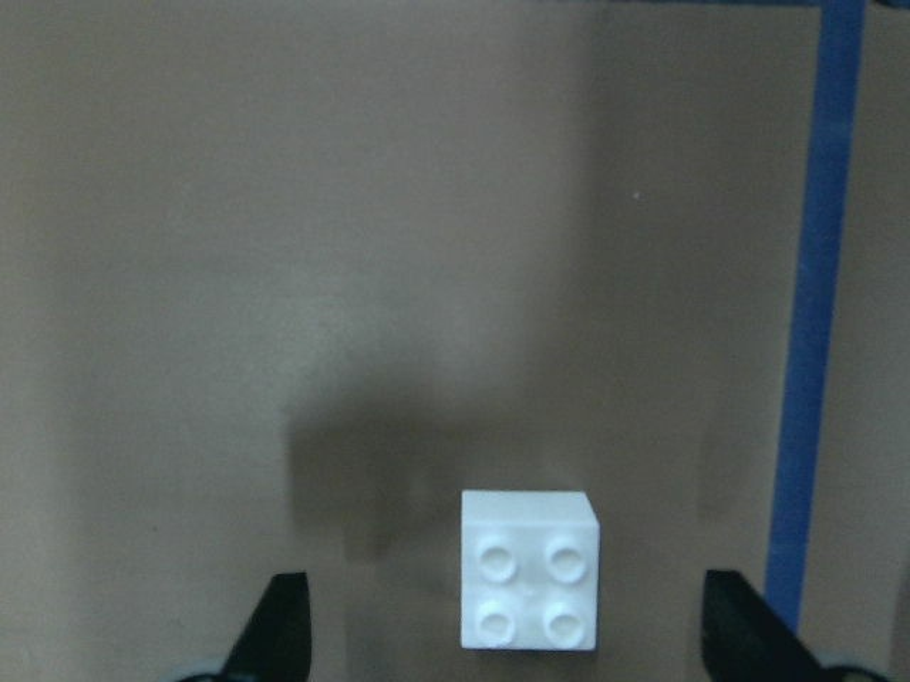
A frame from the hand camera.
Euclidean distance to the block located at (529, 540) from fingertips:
0.012 m.
